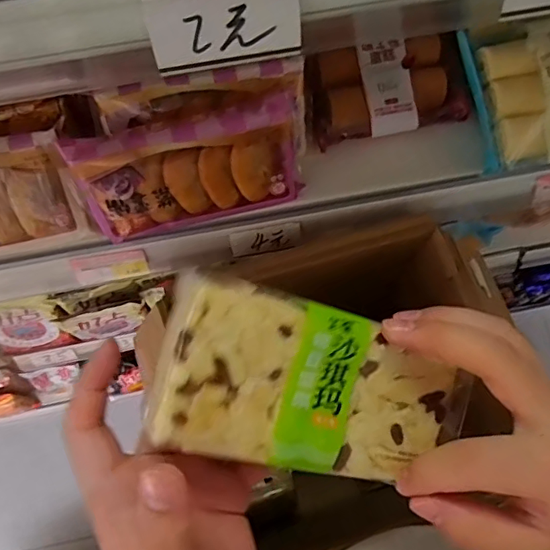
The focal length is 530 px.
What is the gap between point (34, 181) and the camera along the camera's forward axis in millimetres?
450

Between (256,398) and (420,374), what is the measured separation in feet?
0.29

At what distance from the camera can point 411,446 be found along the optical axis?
0.28 m

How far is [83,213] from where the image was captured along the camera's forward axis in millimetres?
472

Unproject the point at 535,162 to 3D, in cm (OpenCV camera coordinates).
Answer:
(24.8, -10.7, 49.5)

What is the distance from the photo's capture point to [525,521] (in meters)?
0.24

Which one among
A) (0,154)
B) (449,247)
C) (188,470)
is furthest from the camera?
(449,247)

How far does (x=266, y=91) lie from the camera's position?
18.02 inches

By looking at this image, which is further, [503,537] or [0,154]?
[0,154]

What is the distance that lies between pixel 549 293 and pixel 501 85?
834mm

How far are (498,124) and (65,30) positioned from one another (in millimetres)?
407

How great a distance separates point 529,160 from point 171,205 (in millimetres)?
338

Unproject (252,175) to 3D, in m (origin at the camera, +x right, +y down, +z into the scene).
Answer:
(-0.020, -0.090, 0.473)

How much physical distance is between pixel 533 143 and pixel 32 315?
2.273ft

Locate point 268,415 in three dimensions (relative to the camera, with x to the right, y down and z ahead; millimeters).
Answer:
(-3, 66, 251)

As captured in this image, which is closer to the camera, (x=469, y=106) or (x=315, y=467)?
(x=315, y=467)

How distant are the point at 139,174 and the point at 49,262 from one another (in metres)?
0.13

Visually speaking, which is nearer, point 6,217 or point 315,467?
point 315,467

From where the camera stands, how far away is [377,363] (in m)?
0.27

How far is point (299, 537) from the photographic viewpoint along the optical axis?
73.4cm

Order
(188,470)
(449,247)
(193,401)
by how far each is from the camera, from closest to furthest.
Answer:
(193,401) < (188,470) < (449,247)

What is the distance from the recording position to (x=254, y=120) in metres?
0.44

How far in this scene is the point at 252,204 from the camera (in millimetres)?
501
